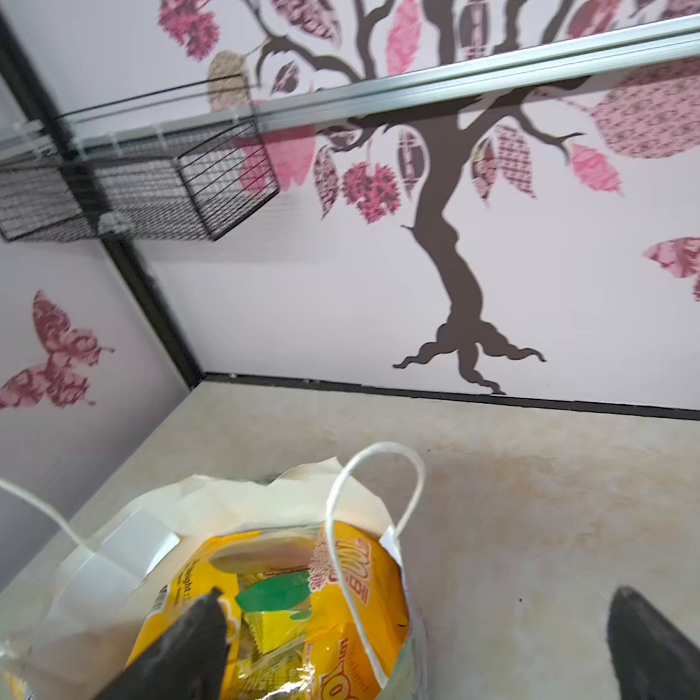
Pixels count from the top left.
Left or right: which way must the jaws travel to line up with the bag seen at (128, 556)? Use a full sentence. With respect to the fingers, the bag seen at (128, 556) is located on the left.
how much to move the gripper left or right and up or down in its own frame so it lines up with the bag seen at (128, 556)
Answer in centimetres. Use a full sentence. In the tool frame, pointing the fingers straight at the bag seen at (128, 556) calls for a shift of 19.4 cm left and 15.6 cm down.
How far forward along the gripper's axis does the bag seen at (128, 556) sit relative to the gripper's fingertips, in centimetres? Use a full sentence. The remaining forward travel before the fingers are even with the bag seen at (128, 556) is 15.2 cm.
